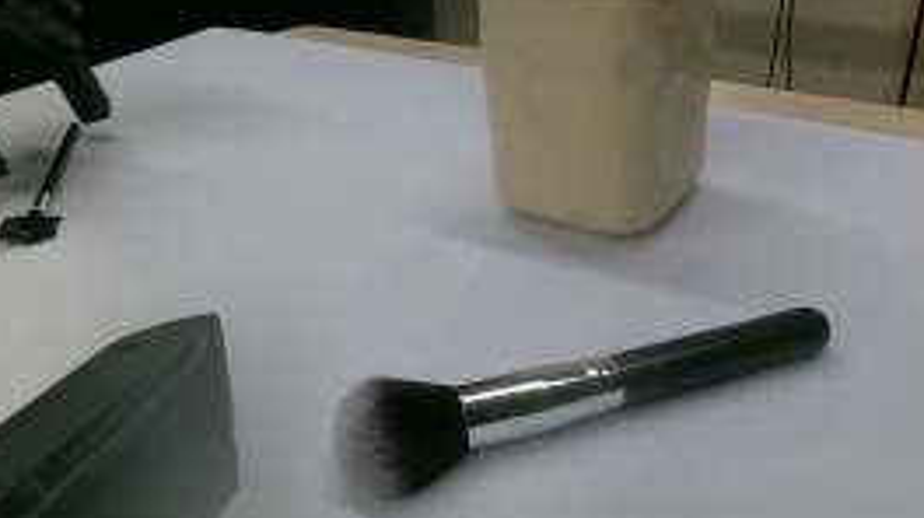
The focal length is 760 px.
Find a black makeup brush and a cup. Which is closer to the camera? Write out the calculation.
Black makeup brush: pixel (411, 421), depth ≈ 21.5 cm
Cup: pixel (593, 1), depth ≈ 27.5 cm
Comparison: 21.5 < 27.5
Answer: black makeup brush
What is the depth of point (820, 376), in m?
0.253
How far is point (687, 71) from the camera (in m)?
0.313
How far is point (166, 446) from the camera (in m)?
0.074
